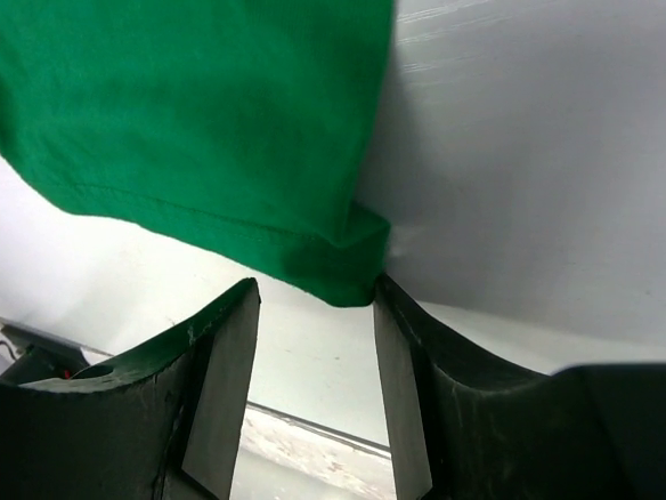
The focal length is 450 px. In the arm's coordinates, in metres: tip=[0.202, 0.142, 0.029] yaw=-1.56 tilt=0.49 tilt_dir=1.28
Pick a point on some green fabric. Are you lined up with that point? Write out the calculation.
Green fabric: pixel (186, 95)
Going straight down, the gripper lands at: (325, 274)
Error right in the picture ≈ -0.044 m
Error up in the picture ≈ 0.056 m
Picture right, in the arm's axes = (cos(yaw), sin(yaw)) = (cos(-1.56), sin(-1.56)) = (0.011, -1.000)
Picture up, in the arm's axes = (-sin(yaw), cos(yaw)) = (1.000, 0.011)
Move = error right * picture right + error up * picture up = -0.044 * (0.011, -1.000) + 0.056 * (1.000, 0.011) = (0.056, 0.045) m
Target = tip + move = (0.202, 0.142) + (0.056, 0.045) = (0.258, 0.187) m
Distance to move = sqrt(0.056^2 + 0.045^2) = 0.072 m
Lined up (within 0.02 m)? 0.072 >= 0.02, so no
